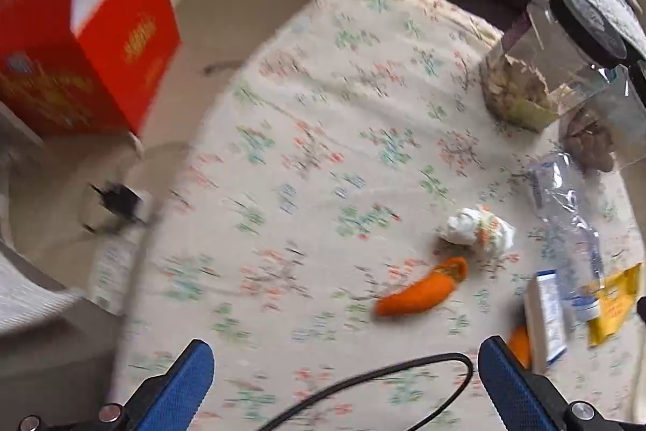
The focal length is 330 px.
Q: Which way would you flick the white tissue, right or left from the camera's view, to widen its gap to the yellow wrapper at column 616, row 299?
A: Left
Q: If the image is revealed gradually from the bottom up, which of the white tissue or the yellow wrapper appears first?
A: The yellow wrapper
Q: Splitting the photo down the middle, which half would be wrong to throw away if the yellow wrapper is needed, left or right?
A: Right
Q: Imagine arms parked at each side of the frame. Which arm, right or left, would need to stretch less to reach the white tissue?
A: Right
